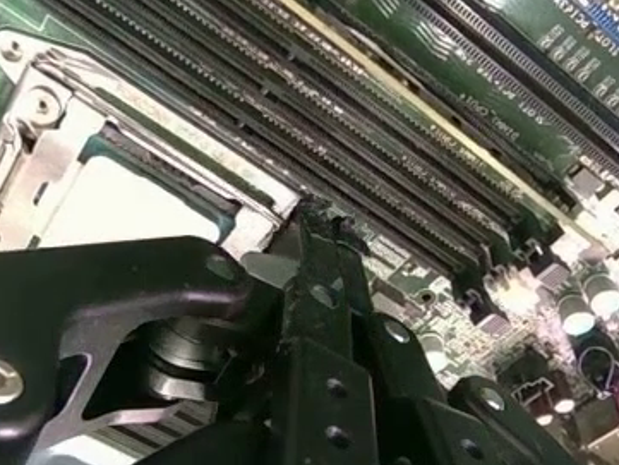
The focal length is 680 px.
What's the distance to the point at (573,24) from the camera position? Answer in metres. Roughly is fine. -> Approx. 0.15 m
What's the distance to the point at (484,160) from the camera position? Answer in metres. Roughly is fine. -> Approx. 0.16 m
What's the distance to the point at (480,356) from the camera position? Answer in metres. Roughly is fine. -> Approx. 0.21 m
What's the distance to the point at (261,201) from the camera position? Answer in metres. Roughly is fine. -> Approx. 0.18 m
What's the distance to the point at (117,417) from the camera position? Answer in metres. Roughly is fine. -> Approx. 0.10 m
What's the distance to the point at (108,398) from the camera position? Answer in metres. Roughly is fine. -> Approx. 0.10 m
